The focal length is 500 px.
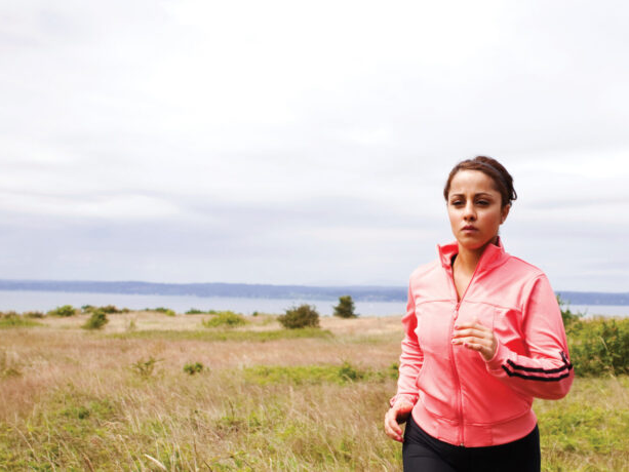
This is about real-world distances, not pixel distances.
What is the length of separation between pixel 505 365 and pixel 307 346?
62.1 ft

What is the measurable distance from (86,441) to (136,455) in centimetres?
113

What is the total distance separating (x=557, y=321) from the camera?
1822 mm

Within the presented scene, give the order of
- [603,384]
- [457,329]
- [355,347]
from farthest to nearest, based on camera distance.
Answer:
[355,347] → [603,384] → [457,329]

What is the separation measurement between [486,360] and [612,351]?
11.4 meters

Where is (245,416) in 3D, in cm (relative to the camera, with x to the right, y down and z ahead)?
(-88, 233, 655)

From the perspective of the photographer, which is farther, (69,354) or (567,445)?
(69,354)

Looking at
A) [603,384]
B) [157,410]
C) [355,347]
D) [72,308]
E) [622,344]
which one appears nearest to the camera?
[157,410]

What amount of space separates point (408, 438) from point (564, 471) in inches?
124

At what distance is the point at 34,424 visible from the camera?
6.64 metres

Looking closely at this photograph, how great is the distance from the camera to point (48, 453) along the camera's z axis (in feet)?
17.3

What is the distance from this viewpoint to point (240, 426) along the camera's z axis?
19.5 feet

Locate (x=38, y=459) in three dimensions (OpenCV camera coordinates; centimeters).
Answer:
(-262, 212, 492)

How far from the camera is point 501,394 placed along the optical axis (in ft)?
6.44

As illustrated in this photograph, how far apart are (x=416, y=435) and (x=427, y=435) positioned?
8 cm

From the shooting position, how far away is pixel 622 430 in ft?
19.4

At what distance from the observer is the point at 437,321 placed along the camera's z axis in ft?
6.84

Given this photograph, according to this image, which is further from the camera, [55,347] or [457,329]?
[55,347]

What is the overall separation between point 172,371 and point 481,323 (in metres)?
11.1

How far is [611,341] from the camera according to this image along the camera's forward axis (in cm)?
1115

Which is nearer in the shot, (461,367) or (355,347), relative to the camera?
(461,367)

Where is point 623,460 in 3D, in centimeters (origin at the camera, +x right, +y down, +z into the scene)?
(306, 222, 485)

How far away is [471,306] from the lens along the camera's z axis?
77.9 inches
